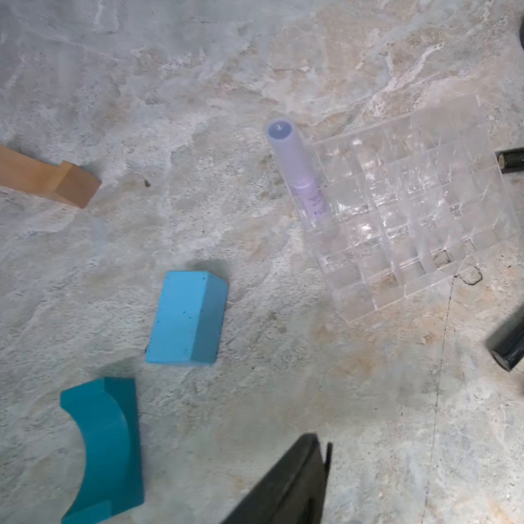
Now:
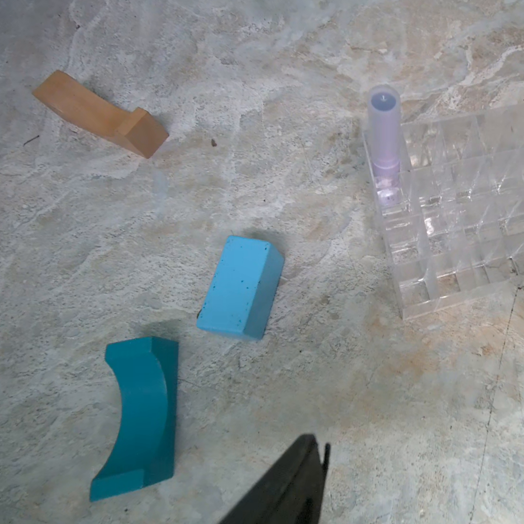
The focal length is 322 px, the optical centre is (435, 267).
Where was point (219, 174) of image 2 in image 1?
[156, 212]
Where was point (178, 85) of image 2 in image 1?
[104, 132]
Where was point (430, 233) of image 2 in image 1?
[363, 239]
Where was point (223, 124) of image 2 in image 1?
[154, 164]
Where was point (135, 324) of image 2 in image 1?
[90, 368]
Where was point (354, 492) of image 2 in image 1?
hidden
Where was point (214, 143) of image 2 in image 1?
[147, 183]
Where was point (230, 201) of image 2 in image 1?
[170, 237]
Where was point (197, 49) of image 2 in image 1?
[119, 94]
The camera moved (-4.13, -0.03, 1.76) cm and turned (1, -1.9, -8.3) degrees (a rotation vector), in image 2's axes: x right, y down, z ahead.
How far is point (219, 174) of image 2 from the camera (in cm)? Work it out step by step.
Match in image 1: (156, 212)
Lens distortion: small, but non-square pixels can throw off triangulation
Estimated depth ≈ 24.9 cm
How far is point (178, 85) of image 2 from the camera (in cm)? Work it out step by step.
Match in image 1: (104, 132)
Lens distortion: small, but non-square pixels can throw off triangulation
Estimated depth ≈ 27.1 cm
